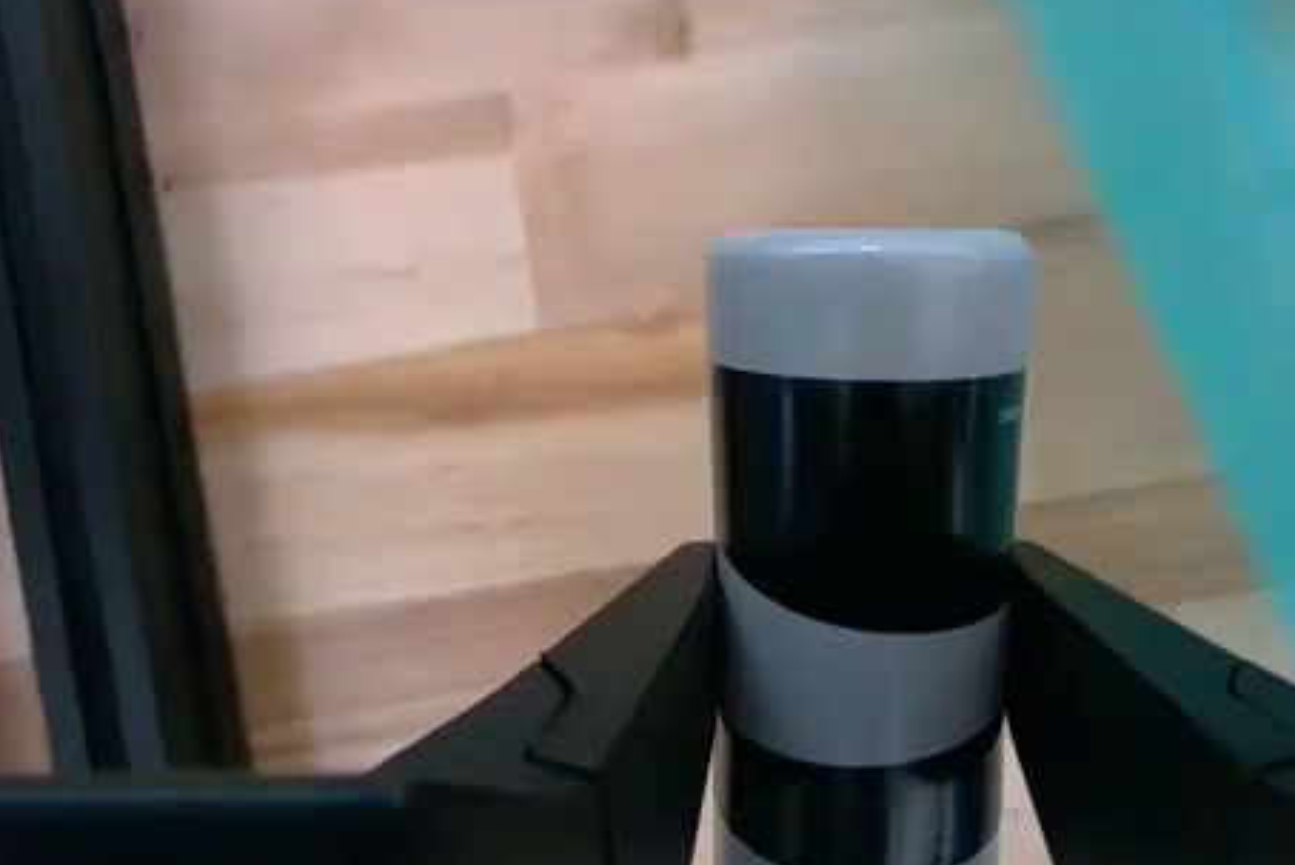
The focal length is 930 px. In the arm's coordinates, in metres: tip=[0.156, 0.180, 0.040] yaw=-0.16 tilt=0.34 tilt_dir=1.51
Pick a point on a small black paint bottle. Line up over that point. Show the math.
Small black paint bottle: pixel (874, 552)
Where the gripper would land: (863, 578)
Error right in the picture: about 0.000 m
Error up in the picture: about 0.007 m
Picture right, in the arm's axes = (cos(yaw), sin(yaw)) = (cos(-0.16), sin(-0.16)) = (0.987, -0.159)
Picture up, in the arm's axes = (-sin(yaw), cos(yaw)) = (0.159, 0.987)
Move = error right * picture right + error up * picture up = 0.000 * (0.987, -0.159) + 0.007 * (0.159, 0.987) = (0.001, 0.007) m
New position = tip + move = (0.156, 0.180) + (0.001, 0.007) = (0.157, 0.187) m
Length of the move = sqrt(0.001^2 + 0.007^2) = 0.007 m
Lined up to begin with (within 0.02 m)? 0.007 < 0.02, so yes
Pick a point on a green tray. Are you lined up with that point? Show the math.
Green tray: pixel (1285, 324)
Where the gripper would land: (863, 578)
Error right in the picture: about 0.077 m
Error up in the picture: about 0.036 m
Picture right, in the arm's axes = (cos(yaw), sin(yaw)) = (cos(-0.16), sin(-0.16)) = (0.987, -0.159)
Picture up, in the arm's axes = (-sin(yaw), cos(yaw)) = (0.159, 0.987)
Move = error right * picture right + error up * picture up = 0.077 * (0.987, -0.159) + 0.036 * (0.159, 0.987) = (0.082, 0.023) m
New position = tip + move = (0.156, 0.180) + (0.082, 0.023) = (0.238, 0.203) m
Length of the move = sqrt(0.082^2 + 0.023^2) = 0.085 m
Lined up (within 0.02 m)? 0.085 >= 0.02, so no
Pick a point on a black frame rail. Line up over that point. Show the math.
Black frame rail: pixel (29, 324)
Where the gripper would land: (863, 578)
Error right in the picture: about -0.135 m
Error up in the picture: about 0.035 m
Picture right, in the arm's axes = (cos(yaw), sin(yaw)) = (cos(-0.16), sin(-0.16)) = (0.987, -0.159)
Picture up, in the arm's axes = (-sin(yaw), cos(yaw)) = (0.159, 0.987)
Move = error right * picture right + error up * picture up = -0.135 * (0.987, -0.159) + 0.035 * (0.159, 0.987) = (-0.128, 0.056) m
New position = tip + move = (0.156, 0.180) + (-0.128, 0.056) = (0.028, 0.236) m
Length of the move = sqrt((-0.128)^2 + 0.056^2) = 0.140 m
Lined up to begin with (within 0.02 m)? 0.140 >= 0.02, so no
